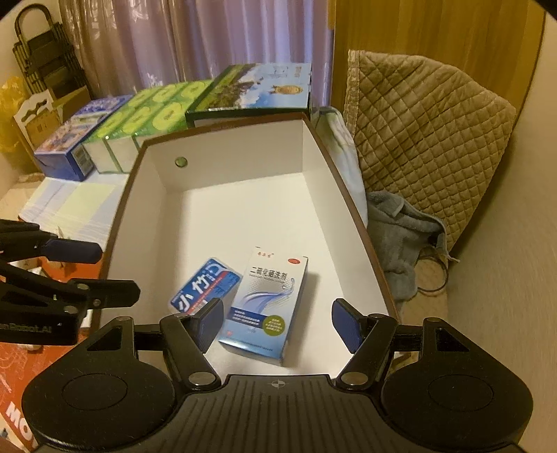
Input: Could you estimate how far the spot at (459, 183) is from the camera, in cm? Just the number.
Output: 50.8
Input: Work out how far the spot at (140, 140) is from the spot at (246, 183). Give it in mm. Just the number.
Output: 218
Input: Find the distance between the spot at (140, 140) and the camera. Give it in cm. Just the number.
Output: 40.5
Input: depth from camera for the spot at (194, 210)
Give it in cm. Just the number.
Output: 39.4
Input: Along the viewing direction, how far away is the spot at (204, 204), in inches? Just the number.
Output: 15.8
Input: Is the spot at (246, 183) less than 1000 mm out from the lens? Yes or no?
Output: Yes.
